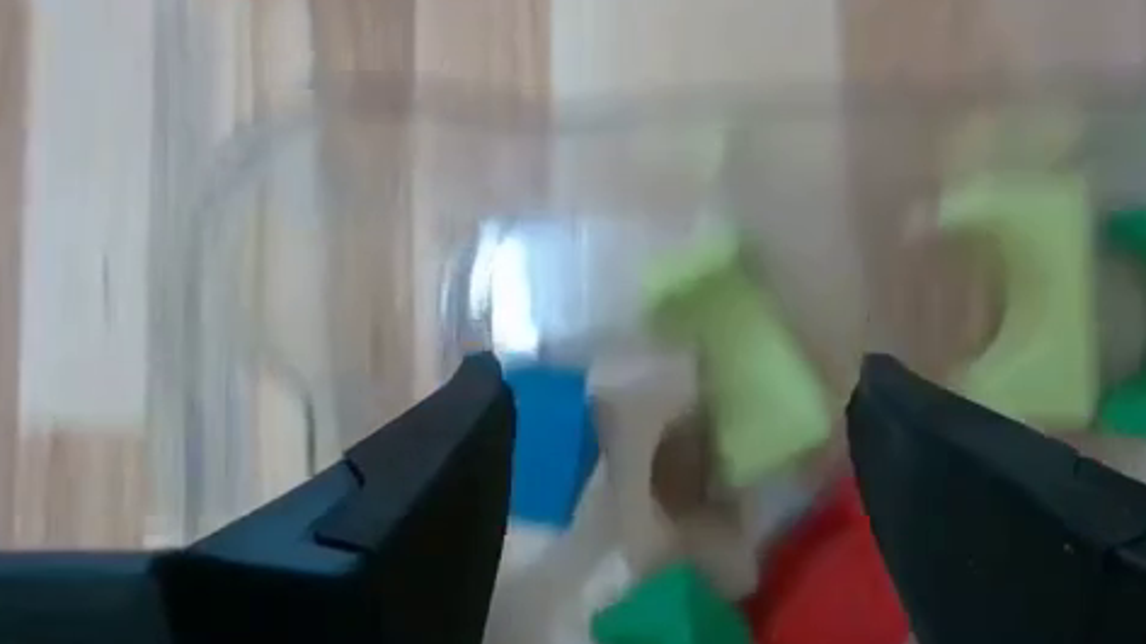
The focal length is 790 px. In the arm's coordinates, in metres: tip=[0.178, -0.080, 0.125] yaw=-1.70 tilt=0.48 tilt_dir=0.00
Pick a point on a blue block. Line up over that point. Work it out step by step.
Blue block: at (558, 439)
Spot straight below the gripper: (672, 384)
Gap right in the picture ~ -0.026 m
Gap up in the picture ~ -0.011 m
Picture right, in the arm's axes = (cos(yaw), sin(yaw)) = (cos(-1.70), sin(-1.70)) = (-0.129, -0.992)
Picture up, in the arm's axes = (-sin(yaw), cos(yaw)) = (0.992, -0.129)
Move = gap right * picture right + gap up * picture up = -0.026 * (-0.129, -0.992) + (-0.011) * (0.992, -0.129) = (-0.008, 0.027) m
New position = tip + move = (0.178, -0.080) + (-0.008, 0.027) = (0.170, -0.053) m
Distance to move = sqrt((-0.008)**2 + 0.027**2) = 0.028 m
Lined up before moving (within 0.02 m)? 0.028 >= 0.02, so no
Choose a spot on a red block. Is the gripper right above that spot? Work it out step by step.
Red block: at (822, 608)
Spot straight below the gripper: (672, 384)
Gap right in the picture ~ 0.035 m
Gap up in the picture ~ -0.053 m
Picture right, in the arm's axes = (cos(yaw), sin(yaw)) = (cos(-1.70), sin(-1.70)) = (-0.129, -0.992)
Picture up, in the arm's axes = (-sin(yaw), cos(yaw)) = (0.992, -0.129)
Move = gap right * picture right + gap up * picture up = 0.035 * (-0.129, -0.992) + (-0.053) * (0.992, -0.129) = (-0.057, -0.028) m
New position = tip + move = (0.178, -0.080) + (-0.057, -0.028) = (0.121, -0.108) m
Distance to move = sqrt((-0.057)**2 + (-0.028)**2) = 0.064 m
Lined up (within 0.02 m)? 0.064 >= 0.02, so no
